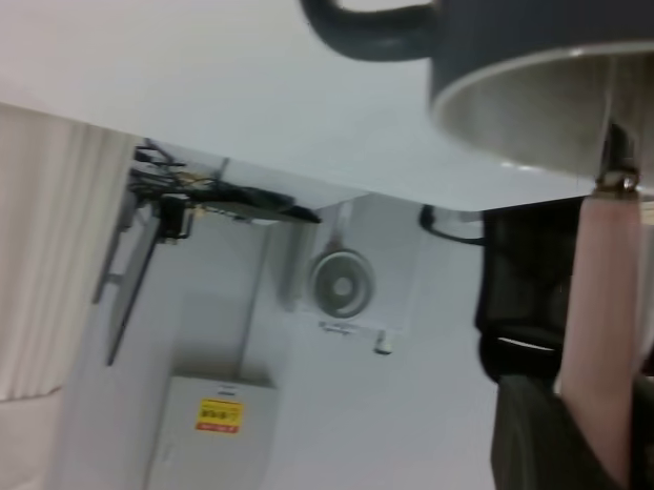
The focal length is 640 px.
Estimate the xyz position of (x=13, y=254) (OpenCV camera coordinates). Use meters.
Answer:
(-0.336, 0.011, 0.688)

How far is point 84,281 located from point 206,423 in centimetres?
210.7

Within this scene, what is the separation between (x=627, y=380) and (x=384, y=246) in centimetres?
264.3

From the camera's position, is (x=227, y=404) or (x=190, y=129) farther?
(x=227, y=404)

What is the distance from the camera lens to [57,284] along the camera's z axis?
728 mm

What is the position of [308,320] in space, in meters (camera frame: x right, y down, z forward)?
(-0.082, 0.336, 2.843)

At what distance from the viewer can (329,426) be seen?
2.831 metres

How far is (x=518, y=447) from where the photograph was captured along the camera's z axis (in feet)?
0.340

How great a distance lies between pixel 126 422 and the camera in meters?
2.703

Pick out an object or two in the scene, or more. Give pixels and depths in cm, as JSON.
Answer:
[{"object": "cup", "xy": [536, 32], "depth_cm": 8.5}]

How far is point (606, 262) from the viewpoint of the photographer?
111mm

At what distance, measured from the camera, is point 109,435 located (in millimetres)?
2690

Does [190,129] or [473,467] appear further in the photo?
[473,467]

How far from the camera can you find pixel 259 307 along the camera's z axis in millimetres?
2819

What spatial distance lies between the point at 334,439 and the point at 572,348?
284.6cm

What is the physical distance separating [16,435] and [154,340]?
2.077 meters

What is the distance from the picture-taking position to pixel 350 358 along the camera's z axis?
2859mm

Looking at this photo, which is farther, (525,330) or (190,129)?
(525,330)
